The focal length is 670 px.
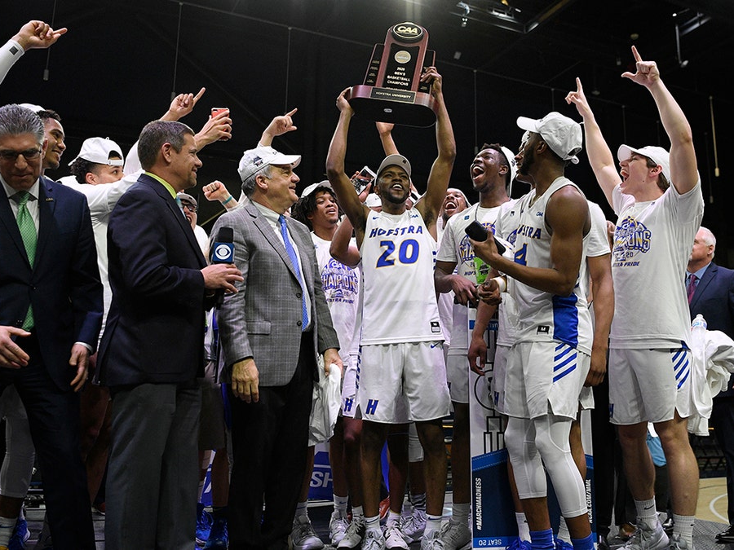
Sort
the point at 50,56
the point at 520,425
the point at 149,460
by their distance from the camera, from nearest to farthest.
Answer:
1. the point at 149,460
2. the point at 520,425
3. the point at 50,56

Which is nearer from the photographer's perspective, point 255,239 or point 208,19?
point 255,239

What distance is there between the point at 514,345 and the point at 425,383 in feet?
2.01

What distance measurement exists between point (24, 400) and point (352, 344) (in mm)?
2037

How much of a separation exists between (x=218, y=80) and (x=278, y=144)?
44.1 inches

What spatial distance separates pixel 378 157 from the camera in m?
9.59

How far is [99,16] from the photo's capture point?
8.11 metres

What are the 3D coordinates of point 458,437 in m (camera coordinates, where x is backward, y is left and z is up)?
(-3.60, -0.50, -0.87)

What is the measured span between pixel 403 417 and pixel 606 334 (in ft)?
3.49

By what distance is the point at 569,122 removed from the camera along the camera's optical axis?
9.37ft

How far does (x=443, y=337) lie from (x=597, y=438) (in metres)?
1.14

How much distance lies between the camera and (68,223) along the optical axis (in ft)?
8.31

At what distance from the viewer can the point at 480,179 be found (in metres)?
3.81

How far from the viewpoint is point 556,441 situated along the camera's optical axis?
8.75 ft

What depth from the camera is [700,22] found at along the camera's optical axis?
8866mm

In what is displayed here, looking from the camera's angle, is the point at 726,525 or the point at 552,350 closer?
the point at 552,350

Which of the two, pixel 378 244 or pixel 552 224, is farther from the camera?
pixel 378 244

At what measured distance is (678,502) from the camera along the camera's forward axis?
3.09 meters

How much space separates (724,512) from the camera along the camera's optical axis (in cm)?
556

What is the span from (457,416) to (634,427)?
0.90 metres

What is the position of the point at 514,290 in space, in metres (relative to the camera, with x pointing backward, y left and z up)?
(-2.94, -0.65, -0.07)

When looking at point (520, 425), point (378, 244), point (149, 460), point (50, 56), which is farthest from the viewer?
point (50, 56)

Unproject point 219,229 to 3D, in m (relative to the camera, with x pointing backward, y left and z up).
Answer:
(-2.76, 0.60, 0.19)
